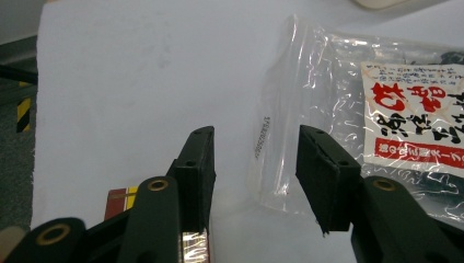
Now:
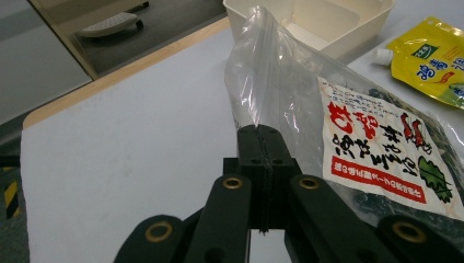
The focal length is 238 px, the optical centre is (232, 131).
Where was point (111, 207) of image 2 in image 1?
[138, 97]
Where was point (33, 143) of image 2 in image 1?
[55, 18]
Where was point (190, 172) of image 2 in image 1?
[243, 77]
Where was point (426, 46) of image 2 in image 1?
out of view
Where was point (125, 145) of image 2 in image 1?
[164, 37]
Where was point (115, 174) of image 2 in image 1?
[148, 64]
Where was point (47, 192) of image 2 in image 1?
[64, 68]
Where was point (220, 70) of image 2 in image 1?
out of view
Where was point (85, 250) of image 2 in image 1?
[102, 135]
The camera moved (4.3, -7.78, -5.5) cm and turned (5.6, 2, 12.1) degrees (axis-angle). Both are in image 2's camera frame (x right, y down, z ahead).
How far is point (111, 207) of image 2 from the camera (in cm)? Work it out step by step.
In image 1: (138, 97)
Lens distortion: small
Without the rotation = (138, 97) rotated by (-5.6, -2, -12.1) degrees = (126, 141)
Shift in y = 141 - 207 = -66 px
Pixels from centre = 141 - 131 = 10 px
Depth = (focal length × move down - pixels from centre × move ahead) / shift = (238 × (-7.78) - 10 × (-5.5)) / (-66) = (-1851.64 - (-55)) / (-66) = -1796.64 / (-66) = 27.2 cm
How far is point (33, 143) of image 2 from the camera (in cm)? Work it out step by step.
In image 1: (55, 18)
Lens distortion: small
Without the rotation = (55, 18) rotated by (-5.6, -2, -12.1) degrees = (31, 82)
Shift in y = 82 - 143 = -61 px
Pixels from centre = 82 - 131 = -49 px
Depth = (focal length × move down - pixels from centre × move ahead) / shift = (238 × (-7.78) - (-49) × (-5.5)) / (-61) = (-1851.64 - 269.5) / (-61) = -2121.14 / (-61) = 34.8 cm
